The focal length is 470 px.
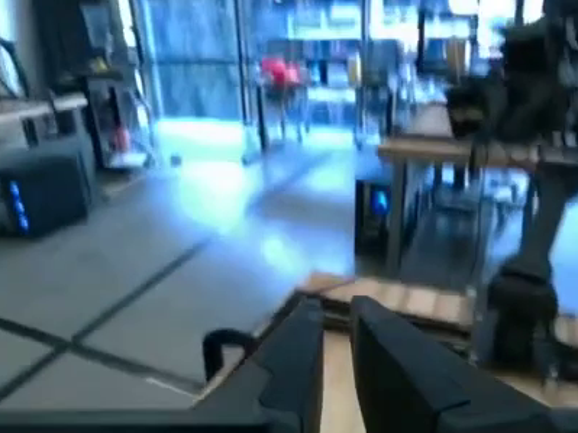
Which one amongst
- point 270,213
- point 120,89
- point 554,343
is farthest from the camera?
point 120,89

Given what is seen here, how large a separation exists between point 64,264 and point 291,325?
10.363 ft

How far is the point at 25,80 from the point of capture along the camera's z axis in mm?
3449

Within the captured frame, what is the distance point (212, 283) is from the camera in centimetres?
261.6

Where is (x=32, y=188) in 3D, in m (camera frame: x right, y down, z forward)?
(-1.744, -0.185, 3.187)

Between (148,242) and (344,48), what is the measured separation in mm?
2704

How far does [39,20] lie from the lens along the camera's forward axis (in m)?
3.996

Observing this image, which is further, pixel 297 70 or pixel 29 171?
pixel 297 70

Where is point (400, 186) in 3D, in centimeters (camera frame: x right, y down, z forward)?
(50.5, -13.6, 213.7)

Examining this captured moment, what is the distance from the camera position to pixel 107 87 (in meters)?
4.298

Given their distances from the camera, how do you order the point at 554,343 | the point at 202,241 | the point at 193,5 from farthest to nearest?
the point at 193,5
the point at 202,241
the point at 554,343

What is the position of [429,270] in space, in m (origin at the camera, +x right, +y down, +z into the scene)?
(0.729, 0.280, 2.426)

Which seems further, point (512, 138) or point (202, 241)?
point (202, 241)

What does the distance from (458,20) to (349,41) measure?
1051 mm

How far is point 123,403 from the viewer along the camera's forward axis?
69.77 inches

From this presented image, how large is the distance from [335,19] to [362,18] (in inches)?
11.90

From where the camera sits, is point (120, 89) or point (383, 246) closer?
point (383, 246)

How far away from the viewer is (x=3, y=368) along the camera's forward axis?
2.002 m

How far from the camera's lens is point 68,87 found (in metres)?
3.828

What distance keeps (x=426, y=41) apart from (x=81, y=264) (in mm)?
3067

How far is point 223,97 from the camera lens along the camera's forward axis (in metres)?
5.169

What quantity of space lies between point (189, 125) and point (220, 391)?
5510 mm

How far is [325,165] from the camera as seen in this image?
15.207 feet
